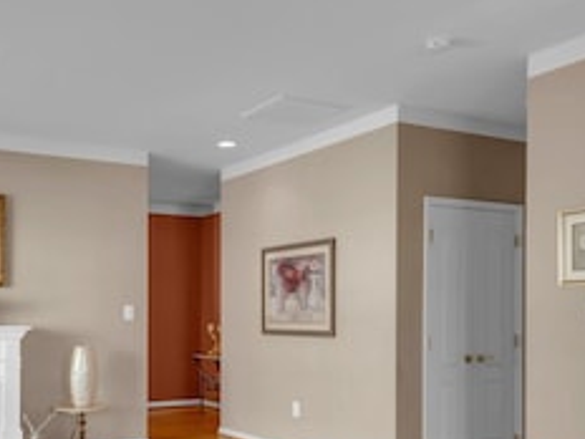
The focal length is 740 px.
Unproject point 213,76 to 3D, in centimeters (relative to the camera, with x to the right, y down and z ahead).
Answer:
(-50, -84, 457)

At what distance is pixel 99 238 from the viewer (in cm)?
612

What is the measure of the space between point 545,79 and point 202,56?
1.85 meters

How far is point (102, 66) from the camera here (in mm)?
4294

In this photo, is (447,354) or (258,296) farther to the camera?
(258,296)

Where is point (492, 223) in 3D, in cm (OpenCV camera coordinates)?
(143, 6, 570)

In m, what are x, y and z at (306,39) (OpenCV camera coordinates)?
(0.05, -0.91, 4.04)

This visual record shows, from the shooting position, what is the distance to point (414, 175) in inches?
210

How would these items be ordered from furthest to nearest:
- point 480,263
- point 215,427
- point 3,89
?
point 215,427, point 480,263, point 3,89

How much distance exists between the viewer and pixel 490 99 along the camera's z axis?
5.19 metres

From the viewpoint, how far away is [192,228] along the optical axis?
9.22 meters

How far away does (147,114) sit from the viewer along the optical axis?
5.33 m

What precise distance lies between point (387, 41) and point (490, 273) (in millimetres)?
2246

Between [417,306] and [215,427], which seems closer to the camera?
[417,306]

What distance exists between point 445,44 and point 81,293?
3.48 m

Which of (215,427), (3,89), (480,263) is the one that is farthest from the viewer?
(215,427)

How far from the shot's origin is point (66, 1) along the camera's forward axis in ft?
11.3

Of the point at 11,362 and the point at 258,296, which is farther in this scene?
the point at 258,296

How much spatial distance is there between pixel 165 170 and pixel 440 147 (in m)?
2.91

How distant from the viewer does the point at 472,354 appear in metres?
5.46

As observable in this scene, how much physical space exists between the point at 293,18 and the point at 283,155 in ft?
8.64

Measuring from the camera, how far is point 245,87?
4.79m

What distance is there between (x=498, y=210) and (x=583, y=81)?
1.72 meters
